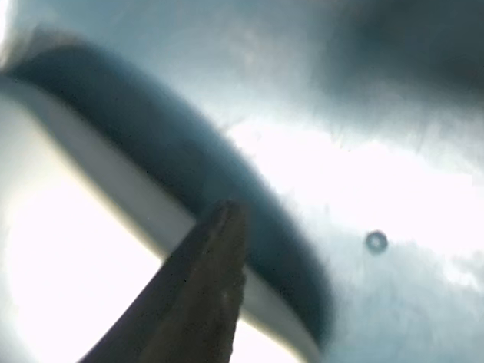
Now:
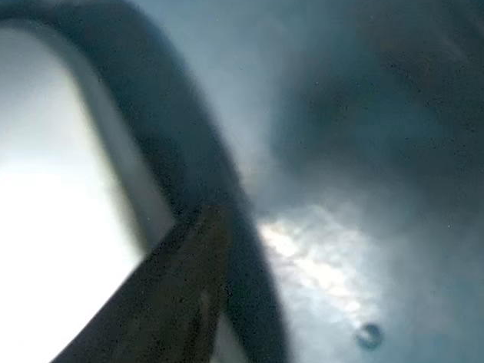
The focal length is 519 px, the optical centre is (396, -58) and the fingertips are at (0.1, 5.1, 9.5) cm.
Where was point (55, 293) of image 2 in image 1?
[89, 284]
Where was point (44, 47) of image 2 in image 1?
[15, 97]
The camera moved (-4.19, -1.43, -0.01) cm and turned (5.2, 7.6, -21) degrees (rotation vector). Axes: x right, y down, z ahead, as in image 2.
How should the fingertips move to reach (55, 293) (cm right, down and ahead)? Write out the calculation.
Match in image 1: (89, 284)
Lens distortion: small
Corrected for the turn = (89, 284) rotated by (-5.2, -7.6, 21) degrees = (-170, 225)
Parallax in x = -170 - 55 = -225 px
Pixels from centre = -170 - 396 = -566 px
Depth = (focal length · move right - pixels from centre · move ahead) / parallax = (519 · (-4.19) - (-566) · (-0.01)) / (-225) = (-2174.61 - 5.66) / (-225) = -2180.27 / (-225) = 9.7 cm
Right of the camera ≈ -6.4 cm
Down from the camera ≈ 6.1 cm
From the fingertips = (right, down, depth) - fingertips = (-6.4, 6.1, 9.7) - (0.1, 5.1, 9.5) = (-6.5, 1.0, 0.2) cm
Between the fingers? no
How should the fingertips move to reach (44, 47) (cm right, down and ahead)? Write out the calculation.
Match in image 1: (15, 97)
Lens distortion: small
Corrected for the turn = (15, 97) rotated by (-5.2, -7.6, 21) degrees = (-158, -13)
Parallax in x = -158 - 44 = -202 px
Pixels from centre = -158 - 396 = -554 px
Depth = (focal length · move right - pixels from centre · move ahead) / parallax = (519 · (-4.19) - (-554) · (-0.01)) / (-202) = (-2174.61 - 5.54) / (-202) = -2180.15 / (-202) = 10.8 cm
Right of the camera = (x - centre x) · depth / focal length = (44 - 396) · 10.8 / 519 = -7.3 cm
Down from the camera = (y - centre y) · depth / focal length = (47 - (-58)) · 10.8 / 519 = 2.2 cm
From the fingertips = (right, down, depth) - fingertips = (-7.3, 2.2, 10.8) - (0.1, 5.1, 9.5) = (-7.4, -2.9, 1.3) cm
Between the fingers? no
